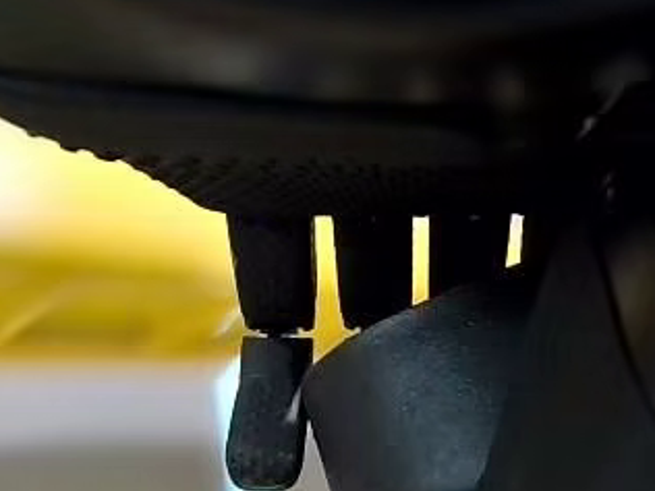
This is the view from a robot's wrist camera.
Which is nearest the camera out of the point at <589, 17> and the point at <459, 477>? The point at <589, 17> is nearer.
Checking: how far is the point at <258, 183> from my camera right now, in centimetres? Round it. I'd estimate 10 centimetres.
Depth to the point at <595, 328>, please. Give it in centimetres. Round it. Roughly 6 centimetres from the viewpoint.
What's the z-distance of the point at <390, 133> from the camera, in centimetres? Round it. Looks like 7 centimetres.
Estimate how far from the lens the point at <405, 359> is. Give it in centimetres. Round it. About 10 centimetres.
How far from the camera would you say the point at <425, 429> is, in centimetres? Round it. The point at <425, 429> sits about 10 centimetres away.
